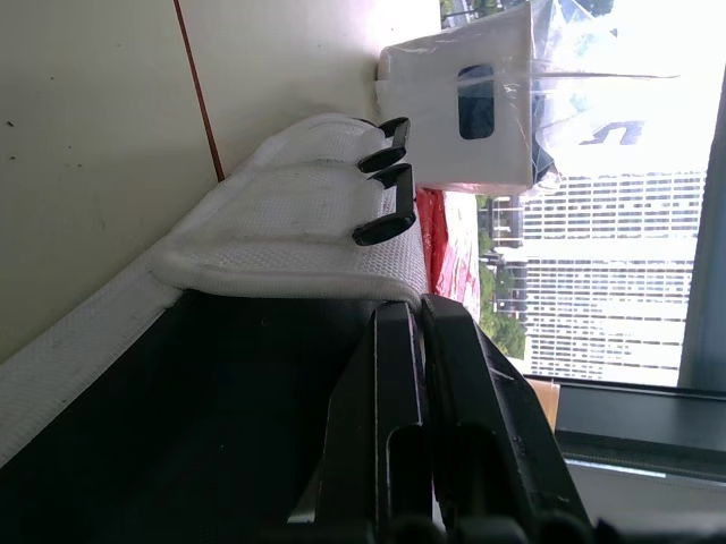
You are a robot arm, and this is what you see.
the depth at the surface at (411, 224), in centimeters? 9.8 cm
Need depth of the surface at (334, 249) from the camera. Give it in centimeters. 9.7 cm
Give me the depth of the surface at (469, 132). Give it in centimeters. 28.1 cm
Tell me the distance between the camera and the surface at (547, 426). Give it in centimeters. 6.4 cm
